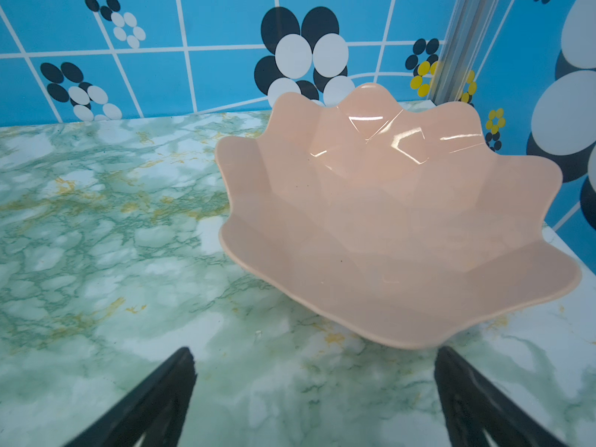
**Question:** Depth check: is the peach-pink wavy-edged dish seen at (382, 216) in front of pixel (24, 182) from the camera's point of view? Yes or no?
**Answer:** yes

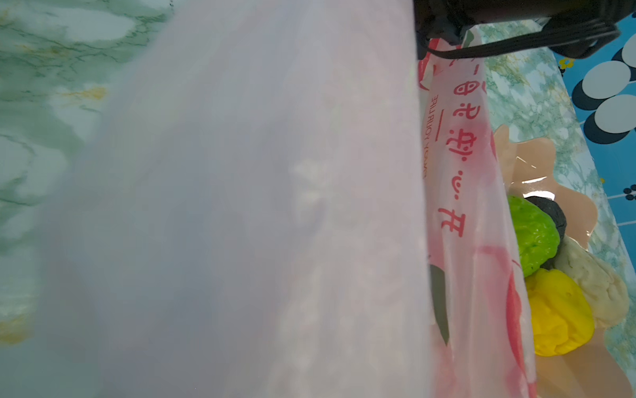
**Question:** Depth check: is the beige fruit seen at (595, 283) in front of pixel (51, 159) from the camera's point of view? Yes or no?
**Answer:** no

